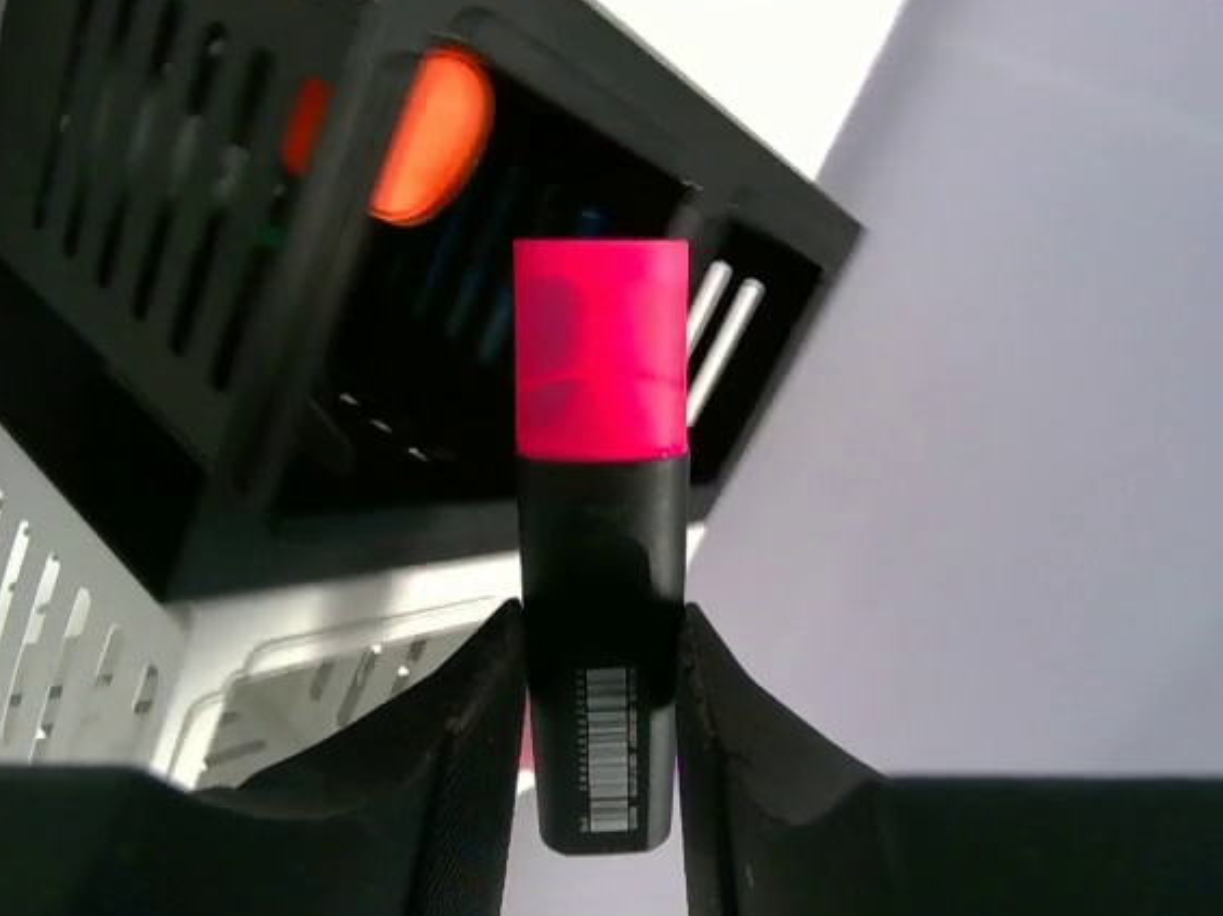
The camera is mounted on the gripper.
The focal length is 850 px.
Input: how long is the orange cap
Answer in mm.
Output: 25
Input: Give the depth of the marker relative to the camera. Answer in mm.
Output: 133
